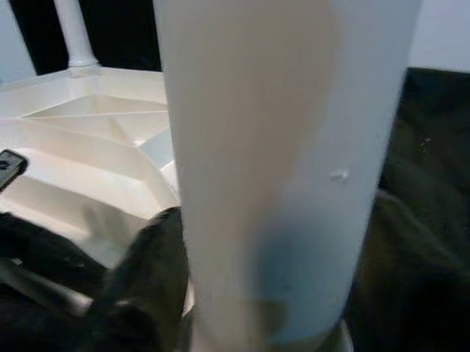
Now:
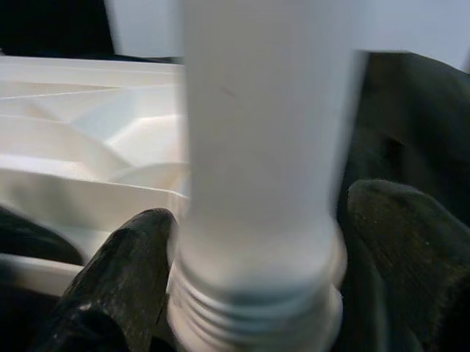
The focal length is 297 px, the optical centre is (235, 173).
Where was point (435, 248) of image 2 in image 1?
on the gripper
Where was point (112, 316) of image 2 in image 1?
on the gripper
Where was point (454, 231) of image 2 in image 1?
on the gripper
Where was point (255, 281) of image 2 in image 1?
out of view
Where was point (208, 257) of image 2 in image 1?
out of view
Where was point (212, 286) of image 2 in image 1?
out of view
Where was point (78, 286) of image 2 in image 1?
on the gripper
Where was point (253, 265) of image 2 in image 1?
out of view
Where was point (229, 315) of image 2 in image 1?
out of view
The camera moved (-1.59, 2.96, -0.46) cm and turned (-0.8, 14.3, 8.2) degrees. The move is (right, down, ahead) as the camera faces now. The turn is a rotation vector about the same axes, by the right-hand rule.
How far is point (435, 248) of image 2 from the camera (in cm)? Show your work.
In image 1: it moves with the camera, so can't triangulate
Depth by eye ≈ 6.3 cm
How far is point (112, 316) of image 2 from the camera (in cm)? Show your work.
In image 1: it moves with the camera, so can't triangulate
Depth by eye ≈ 5.9 cm
